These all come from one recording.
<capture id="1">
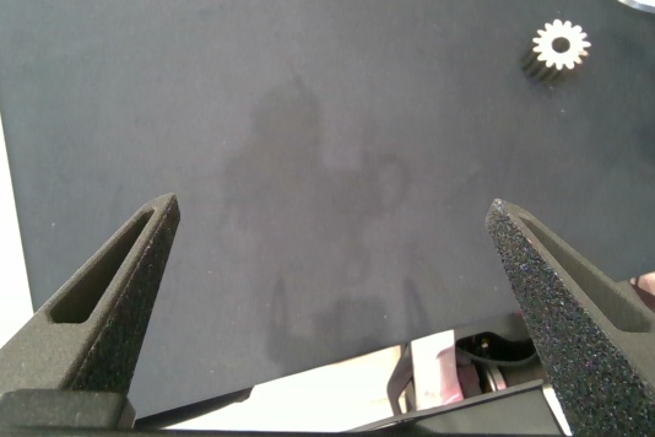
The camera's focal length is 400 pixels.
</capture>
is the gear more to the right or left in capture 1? right
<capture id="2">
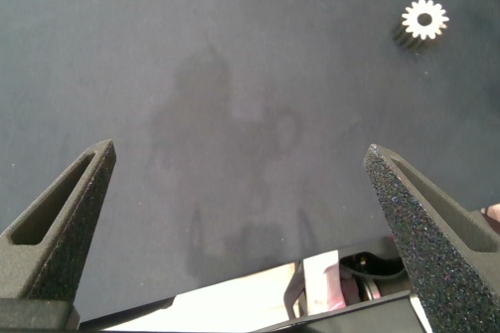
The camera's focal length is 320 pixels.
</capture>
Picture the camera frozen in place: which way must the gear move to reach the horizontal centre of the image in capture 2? left
